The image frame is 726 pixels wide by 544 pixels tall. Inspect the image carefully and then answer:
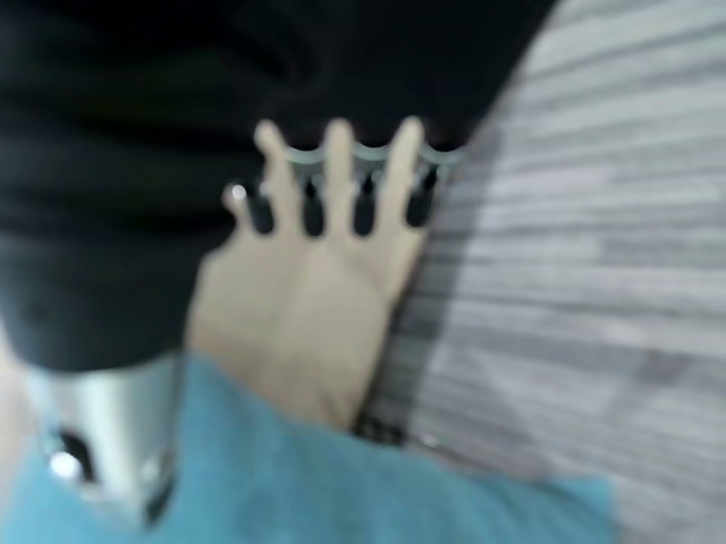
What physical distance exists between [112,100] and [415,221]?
107 mm

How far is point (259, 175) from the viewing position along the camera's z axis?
6.2cm

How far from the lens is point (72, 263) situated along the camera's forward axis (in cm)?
5.3

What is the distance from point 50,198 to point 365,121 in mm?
56

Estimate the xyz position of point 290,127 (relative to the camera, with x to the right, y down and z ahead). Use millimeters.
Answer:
(-12, -37, 81)

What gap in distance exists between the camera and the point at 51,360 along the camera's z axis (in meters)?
0.06

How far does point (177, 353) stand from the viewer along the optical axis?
7.4cm

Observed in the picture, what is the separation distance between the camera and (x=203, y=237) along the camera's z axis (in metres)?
0.06

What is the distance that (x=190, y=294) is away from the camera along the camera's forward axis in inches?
2.67

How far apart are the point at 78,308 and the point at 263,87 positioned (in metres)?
0.04

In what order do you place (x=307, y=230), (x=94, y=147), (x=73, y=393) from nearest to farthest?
(x=94, y=147) < (x=73, y=393) < (x=307, y=230)

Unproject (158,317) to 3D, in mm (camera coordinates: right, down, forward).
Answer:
(-34, 5, 65)

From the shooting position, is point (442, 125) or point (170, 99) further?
point (442, 125)

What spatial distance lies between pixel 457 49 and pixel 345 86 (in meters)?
0.02

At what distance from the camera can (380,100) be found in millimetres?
70

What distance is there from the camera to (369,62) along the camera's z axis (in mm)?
62

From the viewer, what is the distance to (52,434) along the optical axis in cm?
6.9

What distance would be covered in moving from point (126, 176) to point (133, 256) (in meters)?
0.01

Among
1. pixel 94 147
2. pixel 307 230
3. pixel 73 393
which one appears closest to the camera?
pixel 94 147

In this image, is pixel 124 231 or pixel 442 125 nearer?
pixel 124 231

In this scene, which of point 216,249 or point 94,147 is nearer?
point 94,147

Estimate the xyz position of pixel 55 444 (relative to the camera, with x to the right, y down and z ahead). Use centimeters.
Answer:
(-5.7, 3.1, 7.0)
